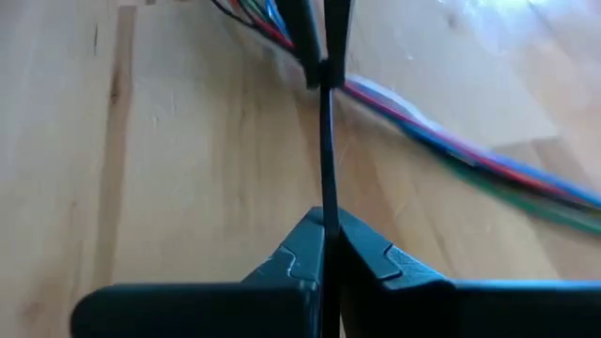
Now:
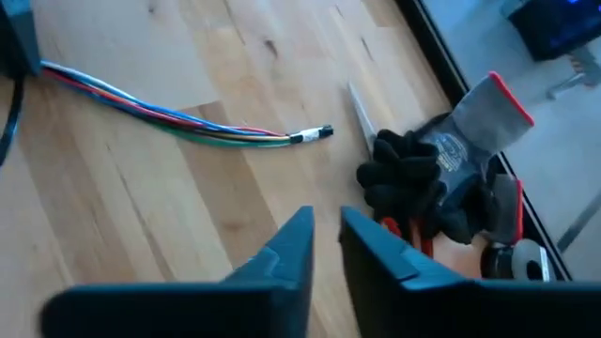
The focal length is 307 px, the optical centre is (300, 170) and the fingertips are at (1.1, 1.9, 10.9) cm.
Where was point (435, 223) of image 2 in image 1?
out of view
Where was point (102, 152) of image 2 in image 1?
[408, 193]
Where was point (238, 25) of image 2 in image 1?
[561, 36]
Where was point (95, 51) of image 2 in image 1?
[393, 64]
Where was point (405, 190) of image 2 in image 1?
out of view
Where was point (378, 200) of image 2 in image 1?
out of view
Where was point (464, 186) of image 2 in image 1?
out of view
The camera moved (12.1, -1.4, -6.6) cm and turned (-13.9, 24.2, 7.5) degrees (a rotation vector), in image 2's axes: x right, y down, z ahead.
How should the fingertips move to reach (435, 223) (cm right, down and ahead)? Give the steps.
In image 1: out of view, so can't triangulate
Depth ≈ 26.4 cm
Right of the camera = (x - centre x) * depth / focal length = (435 - 300) * 26.4 / 307 = 11.6 cm
Down from the camera = (y - centre y) * depth / focal length = (223 - 170) * 26.4 / 307 = 4.6 cm
From the fingertips = (right, down, depth) - fingertips = (11.6, 4.6, 26.4) - (1.1, 1.9, 10.9) = (10.5, 2.7, 15.5) cm
Is that point where the fingertips would close? no
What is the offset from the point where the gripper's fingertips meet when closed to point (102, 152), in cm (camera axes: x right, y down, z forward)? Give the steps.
In image 1: (408, 193)
Lens distortion: small
With the camera's turn undone = (408, 193) rotated by (13.9, -24.2, -7.5) degrees = (272, 112)
Disparity in x = 272 - 102 = 170 px
Pixels from centre = 272 - 300 = -28 px
Depth = (focal length * move right - pixels from centre * move ahead) / disparity = (307 * 12.1 - (-28) * (-6.6)) / 170 = (3714.7 - 184.8) / 170 = 3529.9 / 170 = 20.8 cm
Right of the camera ≈ -13.6 cm
Down from the camera ≈ -1.2 cm
From the fingertips = (right, down, depth) - fingertips = (-13.6, -1.2, 20.8) - (1.1, 1.9, 10.9) = (-14.7, -3.1, 9.9) cm
Is that point where the fingertips would close? no
